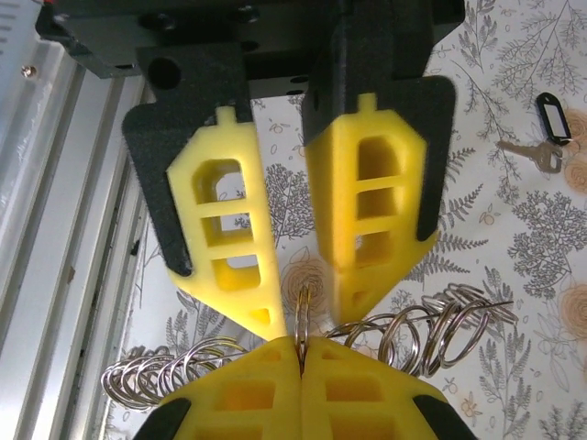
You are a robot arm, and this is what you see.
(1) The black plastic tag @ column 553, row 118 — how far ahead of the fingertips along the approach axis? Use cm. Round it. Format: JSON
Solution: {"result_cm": 22}
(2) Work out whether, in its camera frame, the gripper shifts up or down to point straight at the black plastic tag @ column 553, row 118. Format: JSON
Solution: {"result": "up"}
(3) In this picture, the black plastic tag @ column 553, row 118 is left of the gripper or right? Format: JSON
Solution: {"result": "right"}
